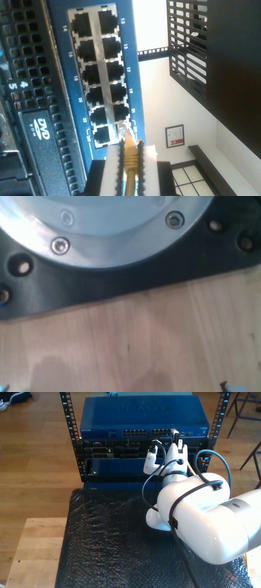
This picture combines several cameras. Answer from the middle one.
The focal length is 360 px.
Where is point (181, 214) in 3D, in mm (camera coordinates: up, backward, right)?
(33, -152, 21)

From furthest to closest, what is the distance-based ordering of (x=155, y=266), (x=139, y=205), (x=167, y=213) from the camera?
(x=155, y=266), (x=167, y=213), (x=139, y=205)

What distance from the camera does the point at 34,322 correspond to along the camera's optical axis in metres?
0.174

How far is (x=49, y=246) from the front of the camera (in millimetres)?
161

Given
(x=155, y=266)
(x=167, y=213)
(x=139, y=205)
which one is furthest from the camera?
(x=155, y=266)

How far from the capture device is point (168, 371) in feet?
0.560

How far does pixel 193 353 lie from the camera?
17.1cm

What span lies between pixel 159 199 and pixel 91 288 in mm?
66

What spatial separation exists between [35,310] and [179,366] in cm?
7.3

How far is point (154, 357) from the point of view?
6.75 inches

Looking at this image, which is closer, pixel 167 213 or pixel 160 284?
pixel 167 213

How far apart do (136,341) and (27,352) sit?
0.174 feet

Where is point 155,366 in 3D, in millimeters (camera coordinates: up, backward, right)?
(-34, -171, 12)

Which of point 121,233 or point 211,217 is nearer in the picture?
point 121,233

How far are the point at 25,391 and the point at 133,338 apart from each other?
5.7cm

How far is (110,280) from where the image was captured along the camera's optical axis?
16.2 centimetres

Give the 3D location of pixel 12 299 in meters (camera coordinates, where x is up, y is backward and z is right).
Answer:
(-0.003, -0.171, -0.056)

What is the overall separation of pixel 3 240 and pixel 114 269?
57 mm

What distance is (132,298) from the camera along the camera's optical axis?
175mm

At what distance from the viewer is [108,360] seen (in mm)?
172

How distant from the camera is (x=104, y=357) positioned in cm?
17.2

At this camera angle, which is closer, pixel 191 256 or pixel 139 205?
pixel 139 205

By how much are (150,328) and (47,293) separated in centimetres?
5.2
